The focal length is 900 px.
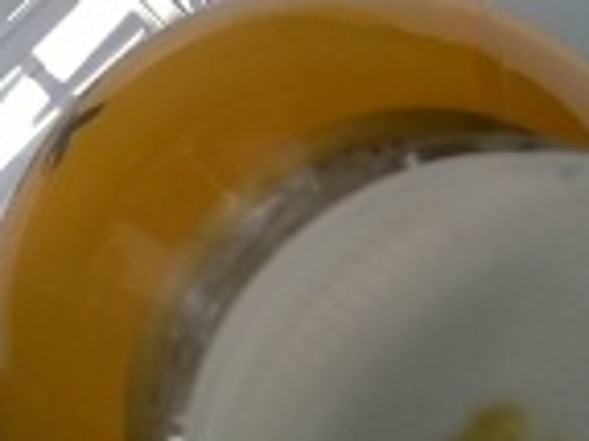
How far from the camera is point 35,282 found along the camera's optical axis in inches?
3.30

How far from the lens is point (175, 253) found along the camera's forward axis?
0.08 metres

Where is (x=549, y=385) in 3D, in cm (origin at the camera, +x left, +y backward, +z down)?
(-1.4, -5.0, 0.9)

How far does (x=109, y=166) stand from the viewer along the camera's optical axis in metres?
0.08

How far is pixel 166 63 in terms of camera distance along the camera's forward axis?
0.09 meters

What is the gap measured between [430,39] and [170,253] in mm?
32

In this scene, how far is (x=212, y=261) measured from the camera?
0.08m

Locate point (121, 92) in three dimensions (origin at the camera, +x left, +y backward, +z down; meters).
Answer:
(0.017, -0.085, -0.012)

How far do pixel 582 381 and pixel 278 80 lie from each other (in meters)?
0.04

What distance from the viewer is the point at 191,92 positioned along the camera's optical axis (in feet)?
0.28

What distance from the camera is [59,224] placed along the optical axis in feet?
0.27

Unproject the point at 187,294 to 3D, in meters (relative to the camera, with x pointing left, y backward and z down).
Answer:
(0.010, -0.078, 0.007)

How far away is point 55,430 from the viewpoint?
8.2 cm

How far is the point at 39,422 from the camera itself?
8.3 centimetres
